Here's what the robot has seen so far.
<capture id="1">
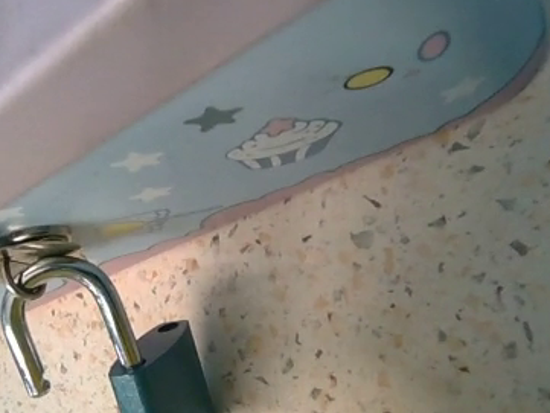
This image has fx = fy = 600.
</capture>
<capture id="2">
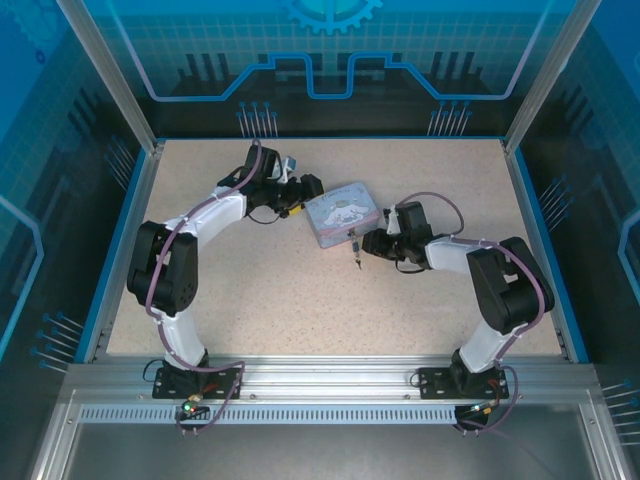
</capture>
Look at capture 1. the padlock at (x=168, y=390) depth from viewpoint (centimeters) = 11.1
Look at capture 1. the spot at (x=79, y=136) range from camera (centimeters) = 6.5
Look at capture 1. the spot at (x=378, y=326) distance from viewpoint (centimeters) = 11.0
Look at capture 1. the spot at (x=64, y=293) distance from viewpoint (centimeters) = 15.9
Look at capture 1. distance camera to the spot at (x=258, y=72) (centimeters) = 6.4
